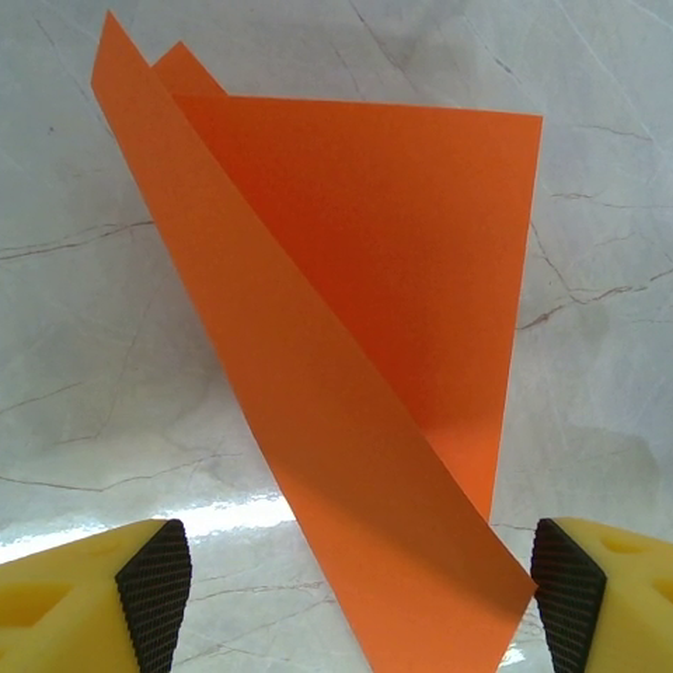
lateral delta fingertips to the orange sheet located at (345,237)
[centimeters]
Left by 0.3 cm

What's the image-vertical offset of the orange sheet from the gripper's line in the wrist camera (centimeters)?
Up by 4.2 cm

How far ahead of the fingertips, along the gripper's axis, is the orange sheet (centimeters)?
~4.1 cm

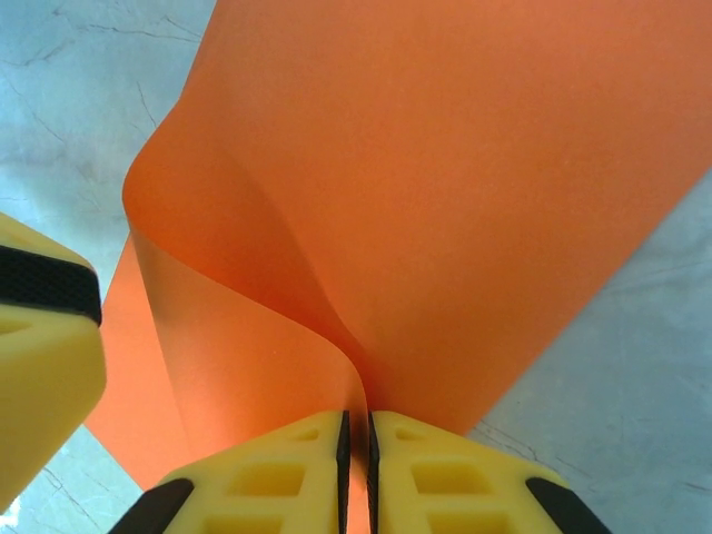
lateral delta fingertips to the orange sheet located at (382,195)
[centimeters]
Right by 0.5 cm

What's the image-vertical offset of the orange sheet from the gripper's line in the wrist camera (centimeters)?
Up by 4.8 cm

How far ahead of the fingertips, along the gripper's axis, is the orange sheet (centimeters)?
~1.5 cm

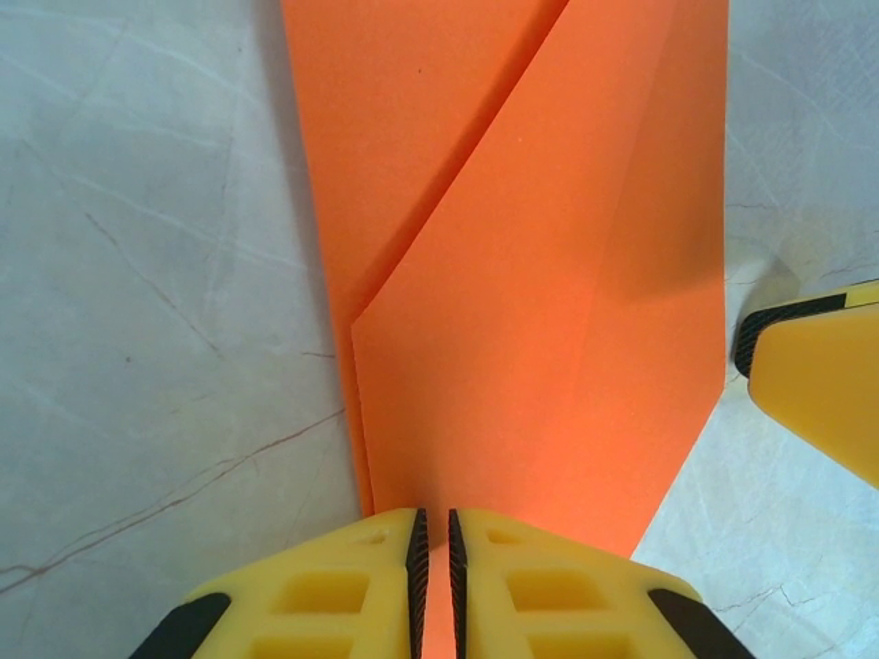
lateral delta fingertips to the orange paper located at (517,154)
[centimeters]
Right by 1.3 cm

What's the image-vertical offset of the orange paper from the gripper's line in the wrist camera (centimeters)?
Up by 6.0 cm

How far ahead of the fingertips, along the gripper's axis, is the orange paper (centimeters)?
~2.5 cm

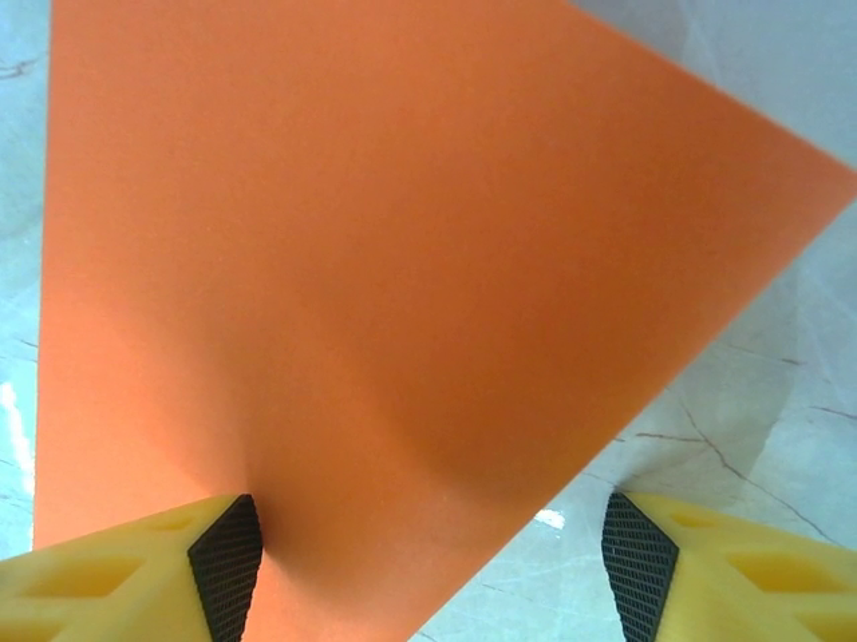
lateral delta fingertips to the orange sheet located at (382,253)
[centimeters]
Left by 0.7 cm

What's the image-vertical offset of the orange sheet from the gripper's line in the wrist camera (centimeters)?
Up by 4.9 cm

